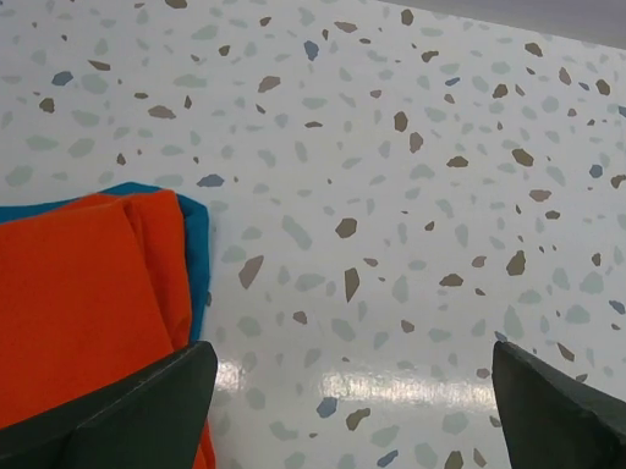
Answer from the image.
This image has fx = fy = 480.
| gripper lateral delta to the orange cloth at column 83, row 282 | Left by 16.5 cm |
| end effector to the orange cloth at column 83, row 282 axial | 10.3 cm |
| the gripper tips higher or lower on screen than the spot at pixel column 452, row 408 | Higher |
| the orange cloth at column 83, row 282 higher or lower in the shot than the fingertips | Higher |
